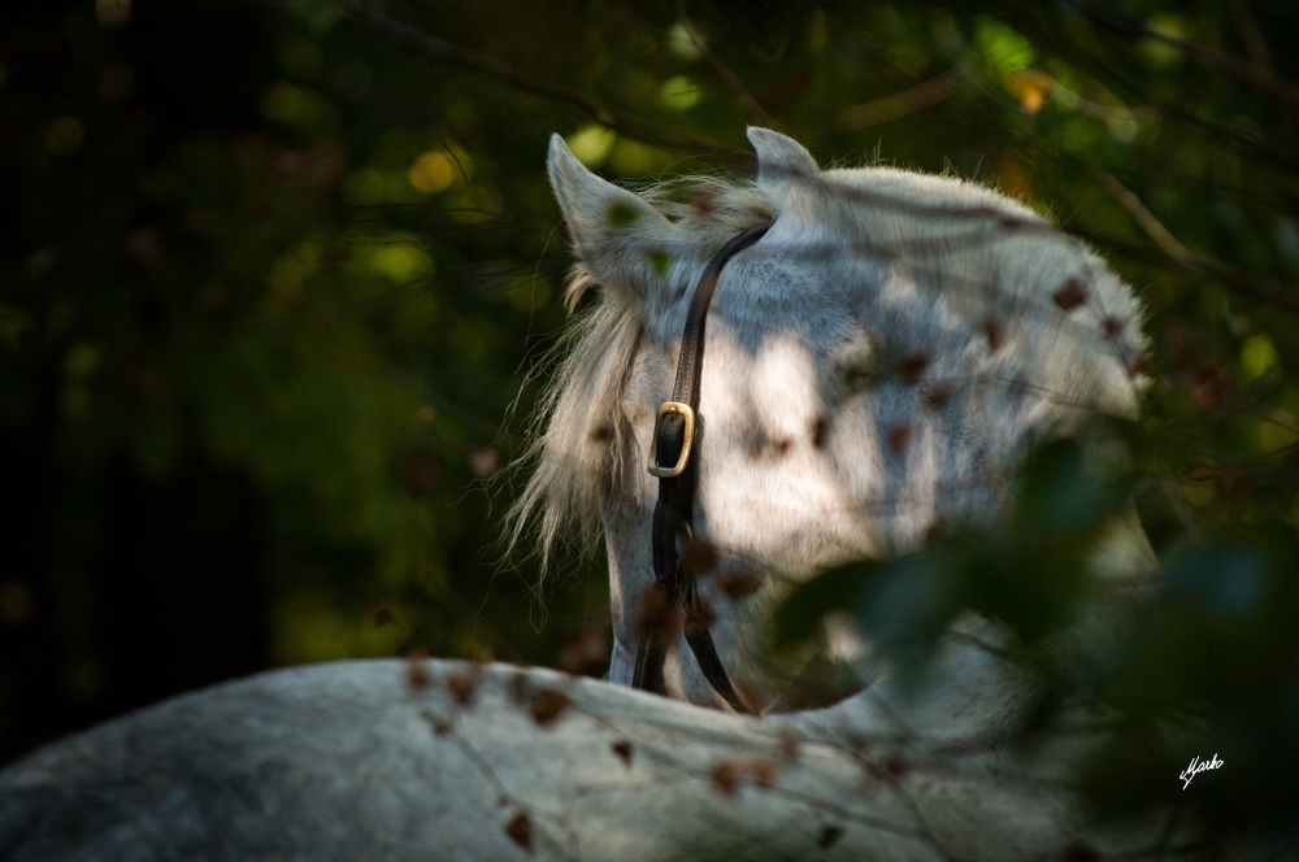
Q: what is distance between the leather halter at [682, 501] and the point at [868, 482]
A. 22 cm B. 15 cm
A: A
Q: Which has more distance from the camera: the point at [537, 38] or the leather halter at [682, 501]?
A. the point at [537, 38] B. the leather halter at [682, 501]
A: A
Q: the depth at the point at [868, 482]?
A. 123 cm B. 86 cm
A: A
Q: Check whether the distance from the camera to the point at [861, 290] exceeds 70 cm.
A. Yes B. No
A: A
